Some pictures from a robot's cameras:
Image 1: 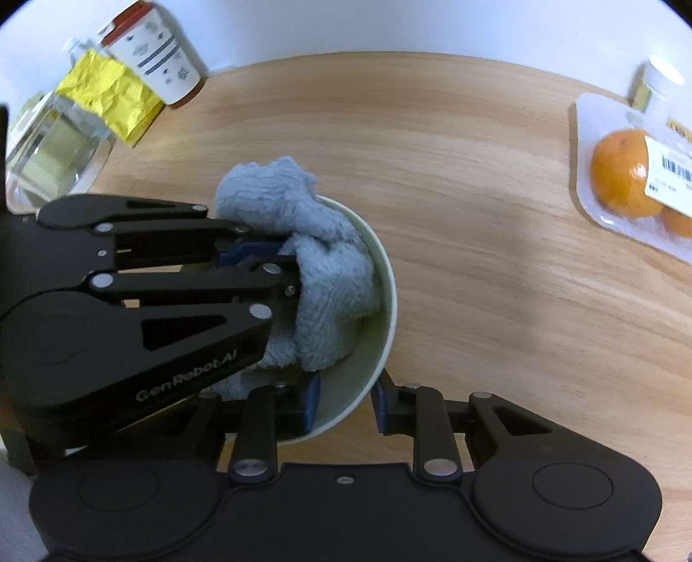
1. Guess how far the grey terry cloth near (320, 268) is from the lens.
~12.3 cm
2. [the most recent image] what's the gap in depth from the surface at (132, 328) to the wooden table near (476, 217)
~12.8 cm
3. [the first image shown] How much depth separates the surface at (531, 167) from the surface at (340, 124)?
~6.0 cm
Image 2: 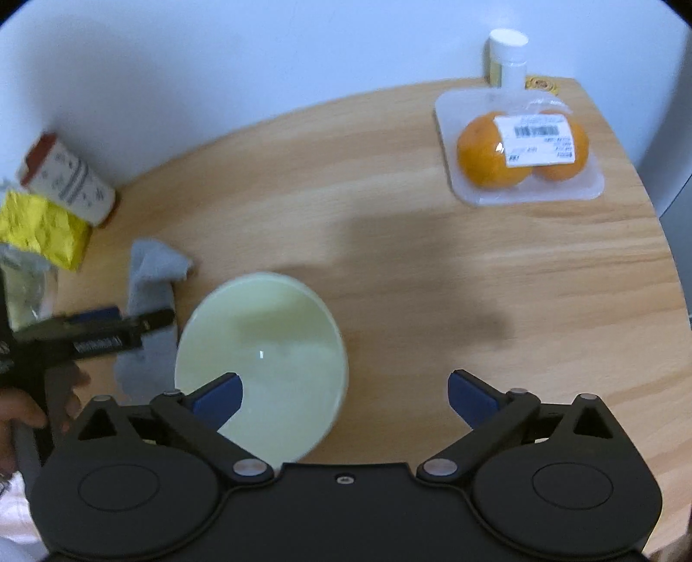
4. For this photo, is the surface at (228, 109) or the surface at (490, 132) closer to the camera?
the surface at (490, 132)
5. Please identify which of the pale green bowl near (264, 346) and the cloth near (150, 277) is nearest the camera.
the pale green bowl
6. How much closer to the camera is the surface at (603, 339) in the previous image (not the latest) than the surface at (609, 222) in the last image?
4.8 cm
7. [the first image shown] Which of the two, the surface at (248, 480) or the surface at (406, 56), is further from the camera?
the surface at (406, 56)
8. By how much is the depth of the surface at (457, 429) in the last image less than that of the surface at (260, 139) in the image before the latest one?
8.4 cm
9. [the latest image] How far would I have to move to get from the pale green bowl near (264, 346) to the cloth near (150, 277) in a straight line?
~14.7 cm
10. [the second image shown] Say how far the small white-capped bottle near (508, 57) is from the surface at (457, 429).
~33.0 cm
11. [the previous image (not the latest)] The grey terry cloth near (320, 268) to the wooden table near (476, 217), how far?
~12.4 cm
